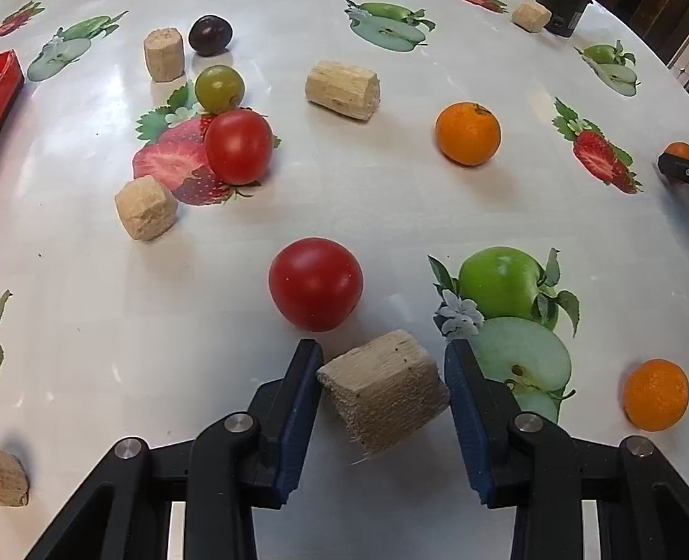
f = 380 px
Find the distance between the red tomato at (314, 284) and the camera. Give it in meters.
0.122 meters.
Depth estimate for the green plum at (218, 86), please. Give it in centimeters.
16.9 centimeters.
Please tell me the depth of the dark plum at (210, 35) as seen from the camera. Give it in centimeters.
19.3 centimeters.
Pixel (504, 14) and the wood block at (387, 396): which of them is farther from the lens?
Pixel (504, 14).
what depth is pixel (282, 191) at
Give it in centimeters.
16.8 centimeters.
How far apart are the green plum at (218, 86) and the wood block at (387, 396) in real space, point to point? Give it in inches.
6.4 inches.
